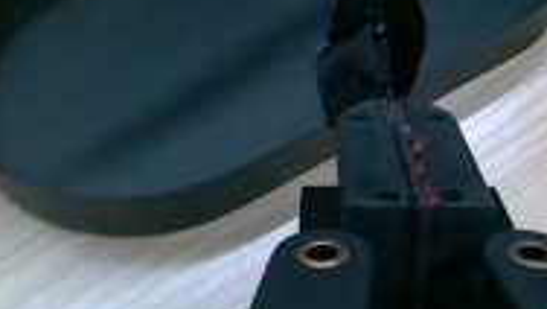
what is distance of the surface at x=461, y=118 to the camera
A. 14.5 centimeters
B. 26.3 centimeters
B
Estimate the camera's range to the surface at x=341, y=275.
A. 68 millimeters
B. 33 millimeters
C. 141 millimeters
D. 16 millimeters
A
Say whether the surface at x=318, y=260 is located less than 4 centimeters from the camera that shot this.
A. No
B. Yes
A
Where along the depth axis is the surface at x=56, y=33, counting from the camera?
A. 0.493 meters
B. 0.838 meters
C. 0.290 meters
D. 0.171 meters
C
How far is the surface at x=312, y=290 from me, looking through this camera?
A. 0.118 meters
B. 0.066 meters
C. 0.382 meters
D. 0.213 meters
B
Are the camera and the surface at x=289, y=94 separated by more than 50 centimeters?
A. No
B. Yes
A
